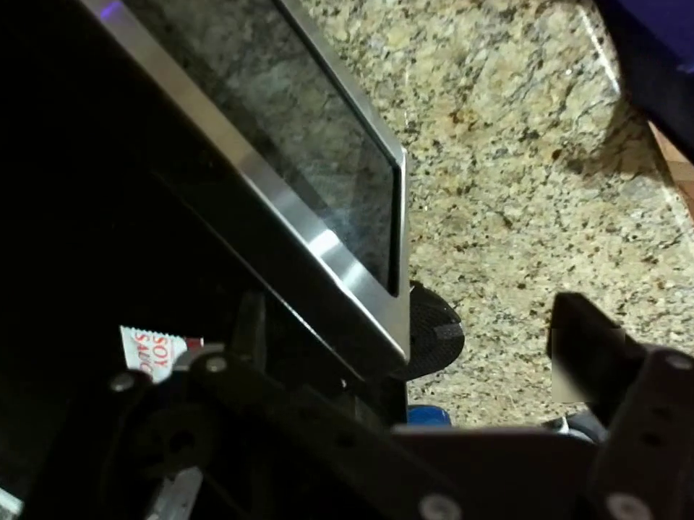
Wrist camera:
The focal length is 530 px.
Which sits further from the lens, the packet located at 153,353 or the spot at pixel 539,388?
spot at pixel 539,388
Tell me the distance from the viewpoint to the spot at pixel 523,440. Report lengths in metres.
0.097
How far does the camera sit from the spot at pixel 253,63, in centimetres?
29.6
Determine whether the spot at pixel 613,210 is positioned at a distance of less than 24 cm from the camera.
no
